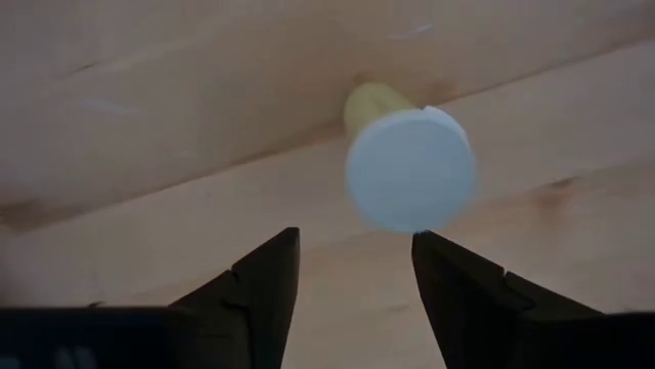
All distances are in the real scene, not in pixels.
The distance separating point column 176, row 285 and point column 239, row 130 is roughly 9cm.
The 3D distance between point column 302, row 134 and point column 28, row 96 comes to 11cm.
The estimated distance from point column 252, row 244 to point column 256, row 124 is 6cm.
